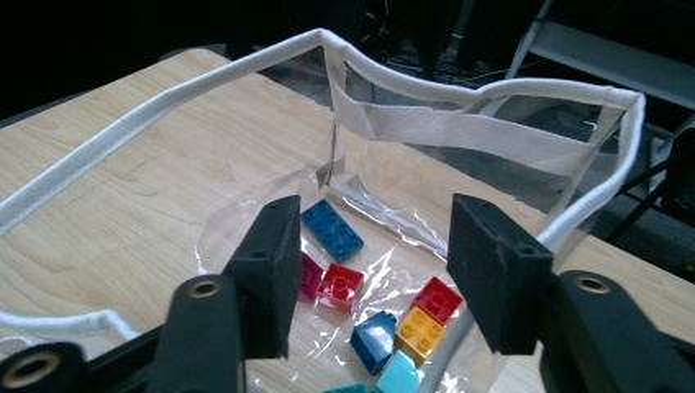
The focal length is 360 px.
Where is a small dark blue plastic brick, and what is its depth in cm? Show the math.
Position in the image: (331, 231)
Edge pixels: (311, 207), (352, 254)
Size in pixels = sqrt((352 - 311)^2 + (254 - 207)^2) = 62 px
Physical size: about 6.3 cm
Distance from the camera = focal length * physical size / size in pixels = 360 * 6.3 / 62 = 36.6 cm
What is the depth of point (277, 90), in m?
0.508
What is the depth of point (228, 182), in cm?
38.6
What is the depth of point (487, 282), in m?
0.079
